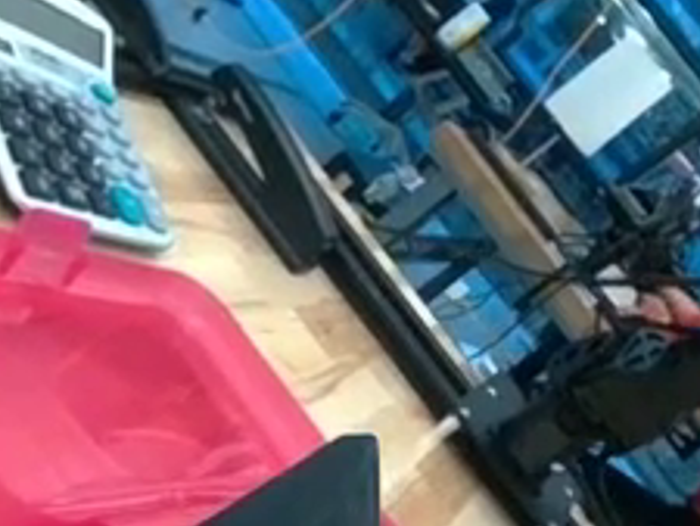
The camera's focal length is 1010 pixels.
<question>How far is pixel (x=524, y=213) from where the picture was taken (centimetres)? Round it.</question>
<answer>200cm</answer>
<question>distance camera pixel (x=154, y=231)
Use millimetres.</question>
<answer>557mm</answer>
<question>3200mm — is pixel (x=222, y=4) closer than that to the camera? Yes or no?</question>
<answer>no</answer>
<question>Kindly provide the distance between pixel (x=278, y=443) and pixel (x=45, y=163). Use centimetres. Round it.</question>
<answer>17cm</answer>
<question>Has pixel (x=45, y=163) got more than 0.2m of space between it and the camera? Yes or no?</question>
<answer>yes</answer>
